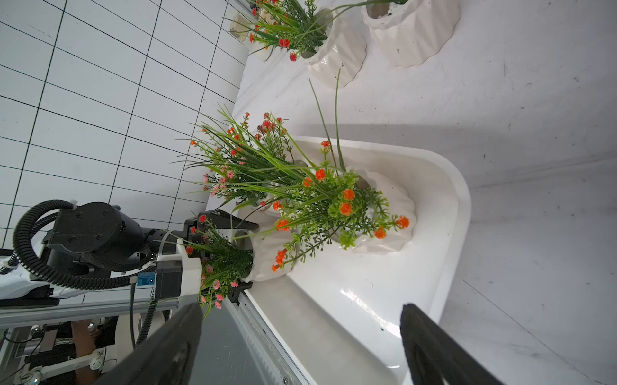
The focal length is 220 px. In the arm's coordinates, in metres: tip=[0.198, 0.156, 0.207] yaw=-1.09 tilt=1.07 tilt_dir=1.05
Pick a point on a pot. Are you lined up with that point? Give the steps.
Pot: at (412, 31)
Spot straight below the gripper: (433, 296)
Error right in the image ≈ 0.046 m (as if seen from straight overhead; perspective puts the point's pixel left of the landing spot)
Error up in the image ≈ 0.264 m
Image right, in the arm's axes = (cos(yaw), sin(yaw)) = (cos(-1.09), sin(-1.09)) = (0.462, -0.887)
Image up, in the arm's axes = (-sin(yaw), cos(yaw)) = (0.887, 0.462)
Move = error right × image right + error up × image up = 0.046 × (0.462, -0.887) + 0.264 × (0.887, 0.462) = (0.255, 0.081) m
Goal = tip + move = (0.198, 0.156) + (0.255, 0.081) = (0.453, 0.237) m
Length of the move = √(0.255² + 0.081²) = 0.268 m
Lined up (within 0.02 m)? 0.268 ≥ 0.02, so no
